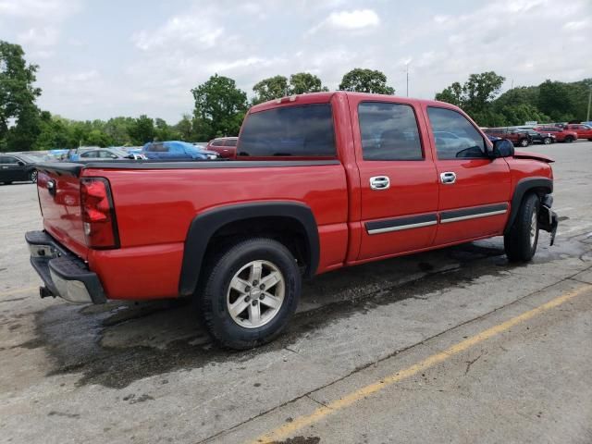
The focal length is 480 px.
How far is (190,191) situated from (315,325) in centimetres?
157

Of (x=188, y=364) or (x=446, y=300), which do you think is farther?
(x=446, y=300)

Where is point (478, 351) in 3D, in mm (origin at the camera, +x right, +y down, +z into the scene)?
(1254, 886, 3264)

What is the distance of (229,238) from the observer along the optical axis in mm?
3314

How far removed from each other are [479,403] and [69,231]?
277cm

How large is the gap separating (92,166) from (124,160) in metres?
0.23

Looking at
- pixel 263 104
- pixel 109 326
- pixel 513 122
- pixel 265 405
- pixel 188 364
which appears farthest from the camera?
pixel 513 122

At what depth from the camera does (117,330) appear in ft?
12.4

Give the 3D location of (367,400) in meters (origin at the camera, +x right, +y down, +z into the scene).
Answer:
(0.41, 1.01, 2.70)

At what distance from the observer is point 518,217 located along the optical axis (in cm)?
527

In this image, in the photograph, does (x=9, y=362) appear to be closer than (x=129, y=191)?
No

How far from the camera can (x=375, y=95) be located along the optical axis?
4133 millimetres

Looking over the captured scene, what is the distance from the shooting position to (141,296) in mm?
2959

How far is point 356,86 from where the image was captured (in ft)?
241

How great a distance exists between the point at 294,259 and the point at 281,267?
17 centimetres

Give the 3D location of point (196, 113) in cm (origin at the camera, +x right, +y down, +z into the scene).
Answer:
(-1520, -1662, 7269)

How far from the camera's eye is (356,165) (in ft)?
12.2

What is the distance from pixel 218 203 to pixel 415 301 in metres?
2.19

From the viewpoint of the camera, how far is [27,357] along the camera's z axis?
3.34 metres

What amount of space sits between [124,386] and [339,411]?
1.32 m

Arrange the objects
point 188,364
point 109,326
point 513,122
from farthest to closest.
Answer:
point 513,122
point 109,326
point 188,364

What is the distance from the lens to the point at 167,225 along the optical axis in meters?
2.88

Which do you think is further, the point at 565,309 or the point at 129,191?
the point at 565,309
